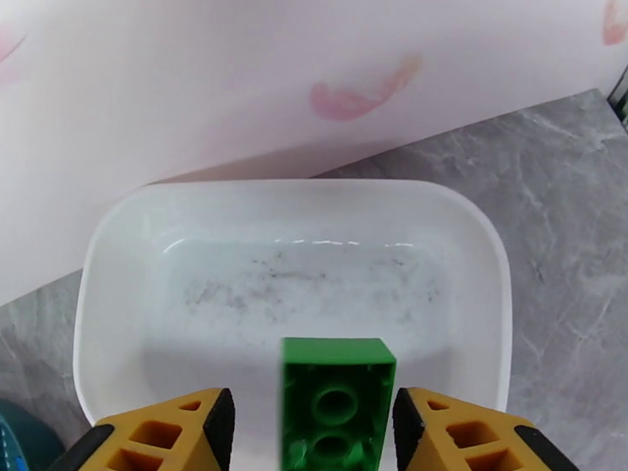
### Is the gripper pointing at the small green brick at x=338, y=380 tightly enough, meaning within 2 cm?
yes

